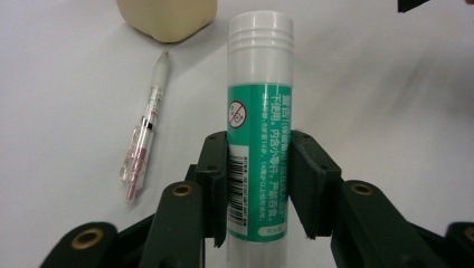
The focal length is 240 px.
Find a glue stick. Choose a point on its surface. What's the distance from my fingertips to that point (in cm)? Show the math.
Where the fingertips would meet: pixel (257, 150), depth ≈ 11.4 cm
Glue stick: pixel (261, 29), depth ≈ 7.6 cm
Forward = object depth - fingertip depth = 7.6 - 11.4 = -3.8 cm
Right of the fingertips ≈ -0.2 cm
Down from the fingertips ≈ -4.0 cm
Distance = √(forward² + right² + down²) = √((-3.8)² + (-0.2)² + (-4.0)²) = 5.5 cm
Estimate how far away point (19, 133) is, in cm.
18.2
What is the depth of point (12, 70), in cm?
21.8
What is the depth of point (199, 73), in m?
0.229
